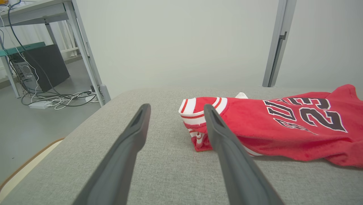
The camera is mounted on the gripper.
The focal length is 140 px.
- which farther the point at (215, 18) or the desk at (42, 11): desk at (42, 11)
- distance camera to the point at (244, 62) (inches): 26.6
- sensor-to-point at (293, 64) distance (inches): 25.4
- the point at (220, 33) z-depth (inches): 25.0
